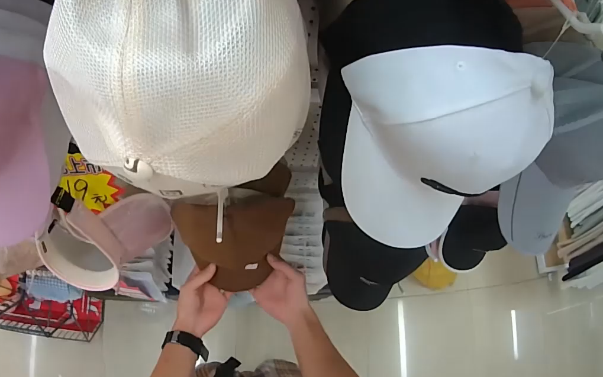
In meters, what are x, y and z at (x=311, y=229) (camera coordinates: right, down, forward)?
(0.026, 0.097, 0.863)

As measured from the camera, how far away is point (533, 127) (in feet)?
0.685

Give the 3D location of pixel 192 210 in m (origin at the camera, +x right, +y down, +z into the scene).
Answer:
(-0.155, 0.032, 0.503)

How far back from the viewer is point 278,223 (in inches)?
22.88

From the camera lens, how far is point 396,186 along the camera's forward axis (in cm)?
32.1

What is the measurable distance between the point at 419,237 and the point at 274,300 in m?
0.367

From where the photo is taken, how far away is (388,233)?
0.345m

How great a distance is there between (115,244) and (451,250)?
1.999 ft

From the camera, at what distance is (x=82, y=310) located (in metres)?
1.307

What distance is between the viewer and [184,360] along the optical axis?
19.92 inches

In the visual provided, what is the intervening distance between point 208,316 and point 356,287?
273 millimetres

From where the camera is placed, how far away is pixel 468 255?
25.92 inches

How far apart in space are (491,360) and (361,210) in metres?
2.185

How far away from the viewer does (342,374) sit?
0.498 meters

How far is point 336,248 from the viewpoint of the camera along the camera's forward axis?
64.5 cm

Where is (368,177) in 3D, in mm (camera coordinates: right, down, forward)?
(62, -10, 328)
